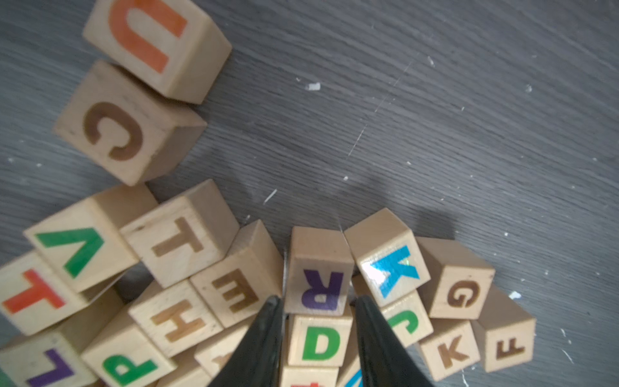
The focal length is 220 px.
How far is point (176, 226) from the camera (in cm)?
8.4
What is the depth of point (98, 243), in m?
0.082
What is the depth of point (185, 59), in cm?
7.3
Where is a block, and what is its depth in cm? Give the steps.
Location: (181, 238)
Edge pixels: (165, 202), (204, 268)
Span in the image = √((204 − 165)² + (268 − 202)²) = 77 px
Physical span ≈ 2.9 cm
Distance = focal length × physical span ÷ span in the image = 220 × 2.9 ÷ 77 = 8.3 cm
